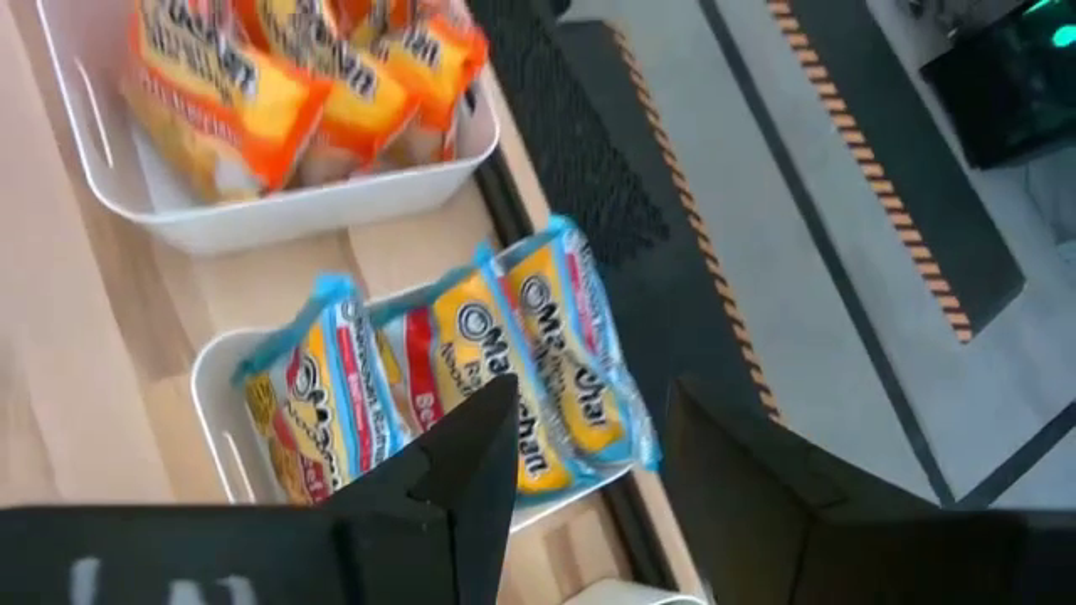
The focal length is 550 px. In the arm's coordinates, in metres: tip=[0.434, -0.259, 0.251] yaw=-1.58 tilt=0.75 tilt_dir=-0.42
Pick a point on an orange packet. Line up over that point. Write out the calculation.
Orange packet: pixel (226, 108)
Going straight down, the gripper lands at: (419, 456)
Offset right in the picture ≈ -0.116 m
Offset up in the picture ≈ 0.152 m
Picture right, in the arm's axes = (cos(yaw), sin(yaw)) = (cos(-1.58), sin(-1.58)) = (-0.009, -1.000)
Picture up, in the arm's axes = (-sin(yaw), cos(yaw)) = (1.000, -0.009)
Move = offset right × picture right + offset up × picture up = -0.116 × (-0.009, -1.000) + 0.152 × (1.000, -0.009) = (0.153, 0.115) m
Target = tip + move = (0.434, -0.259) + (0.153, 0.115) = (0.587, -0.144) m
Length of the move = √(0.153² + 0.115²) = 0.191 m
Lined up already (within 0.02 m)? 0.191 ≥ 0.02, so no
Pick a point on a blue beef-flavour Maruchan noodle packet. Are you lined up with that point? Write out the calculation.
Blue beef-flavour Maruchan noodle packet: pixel (555, 286)
Going straight down, the gripper lands at: (419, 456)
Offset right in the picture ≈ 0.048 m
Offset up in the picture ≈ 0.080 m
Picture right, in the arm's axes = (cos(yaw), sin(yaw)) = (cos(-1.58), sin(-1.58)) = (-0.009, -1.000)
Picture up, in the arm's axes = (-sin(yaw), cos(yaw)) = (1.000, -0.009)
Move = offset right × picture right + offset up × picture up = 0.048 × (-0.009, -1.000) + 0.080 × (1.000, -0.009) = (0.080, -0.049) m
Target = tip + move = (0.434, -0.259) + (0.080, -0.049) = (0.514, -0.308) m
Length of the move = √(0.080² + (-0.049)²) = 0.094 m
Lined up (within 0.02 m)? 0.094 ≥ 0.02, so no
